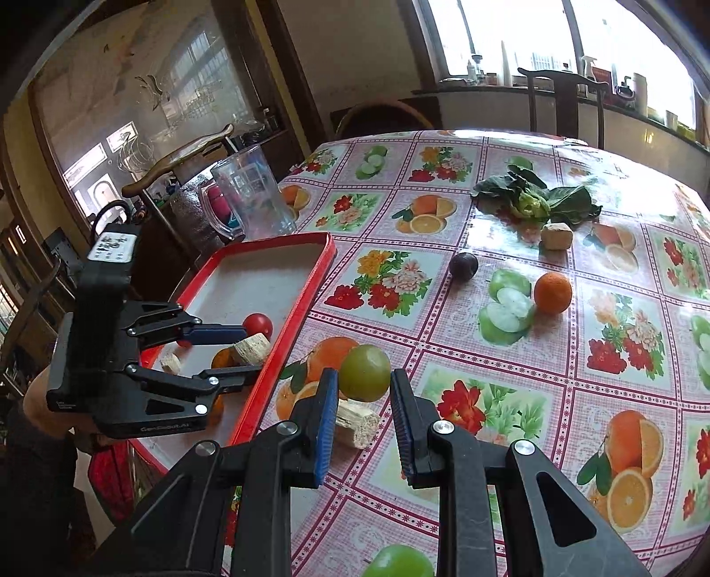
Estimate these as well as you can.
measured depth of the spot at <474, 215> (centimetres):
30.9
the green fruit at <365, 373>–the spot at <474, 215> distance (centimetres):
27.5
depth reading for the green fruit at <365, 373> (centimetres):
12.0
distance camera to the spot at <498, 183> (centimetres):
31.4
farther target (the spot at <496, 171>, the spot at <357, 417>):
spot at <496, 171>
3D distance between the spot at <546, 275> and the spot at <148, 255> (centimetres):
135.9
the spot at <496, 171> to the spot at <357, 417> straight line (centimetres):
38.2
